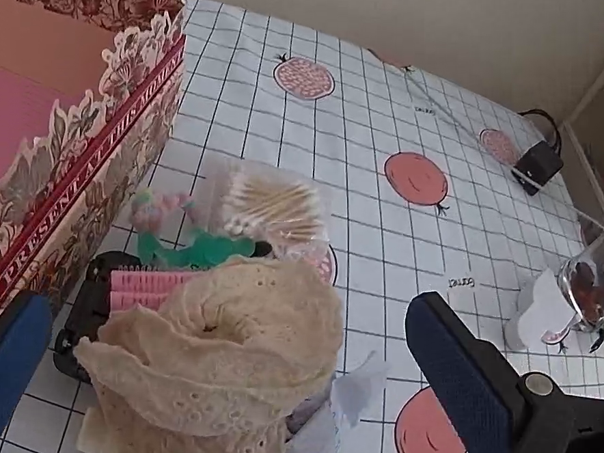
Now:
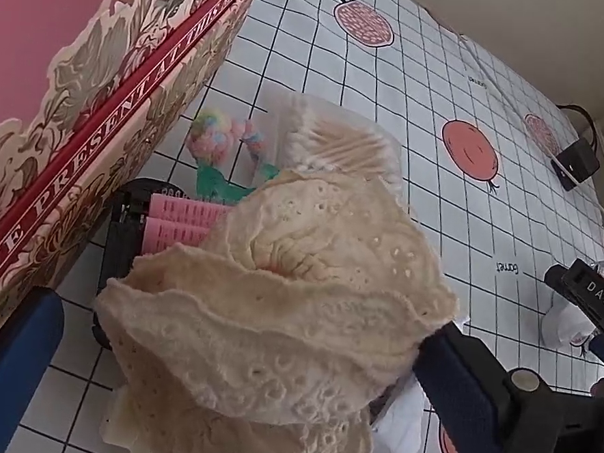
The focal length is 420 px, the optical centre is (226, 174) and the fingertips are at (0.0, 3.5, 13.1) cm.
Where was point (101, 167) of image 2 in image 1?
[54, 246]
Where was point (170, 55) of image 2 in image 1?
[95, 156]
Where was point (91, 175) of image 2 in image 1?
[46, 252]
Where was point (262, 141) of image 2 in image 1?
[197, 207]
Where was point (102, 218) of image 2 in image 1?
[71, 283]
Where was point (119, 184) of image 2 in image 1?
[80, 255]
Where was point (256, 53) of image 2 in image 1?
[198, 127]
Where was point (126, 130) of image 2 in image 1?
[69, 217]
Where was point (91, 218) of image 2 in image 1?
[58, 283]
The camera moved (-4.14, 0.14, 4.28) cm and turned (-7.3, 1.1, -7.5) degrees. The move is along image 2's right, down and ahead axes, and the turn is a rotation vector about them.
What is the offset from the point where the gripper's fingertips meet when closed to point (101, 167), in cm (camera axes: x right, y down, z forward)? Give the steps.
Match in image 1: (54, 246)
Lens distortion: too large to triangulate
Depth by eye: about 12.6 cm
Right of the camera: about -3.9 cm
Down from the camera: about -0.2 cm
Offset = (right, down, depth) - fingertips = (-3.9, -0.2, 12.6) - (0.0, 3.5, 13.1) = (-3.9, -3.7, -0.5) cm
Between the fingers? no
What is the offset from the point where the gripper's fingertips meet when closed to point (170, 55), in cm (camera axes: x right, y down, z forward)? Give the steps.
Match in image 1: (95, 156)
Lens distortion: small
With the camera's turn undone = (95, 156) rotated by (7.3, -1.1, 7.5) degrees = (91, 84)
Parallax in x = 91 - 170 = -79 px
Pixels from centre = 91 - 226 = -135 px
Depth = (focal length * move right - pixels from centre * move ahead) / parallax = (420 * (-4.14) - (-135) * 4.28) / (-79) = (-1738.8 - (-577.8)) / (-79) = -1161 / (-79) = 14.7 cm
Right of the camera = (x - centre x) * depth / focal length = (170 - 226) * 14.7 / 420 = -2.0 cm
Down from the camera = (y - centre y) * depth / focal length = (55 - 174) * 14.7 / 420 = -4.2 cm
Offset = (right, down, depth) - fingertips = (-2.0, -4.2, 14.7) - (0.0, 3.5, 13.1) = (-2.0, -7.7, 1.6) cm
Between the fingers? no
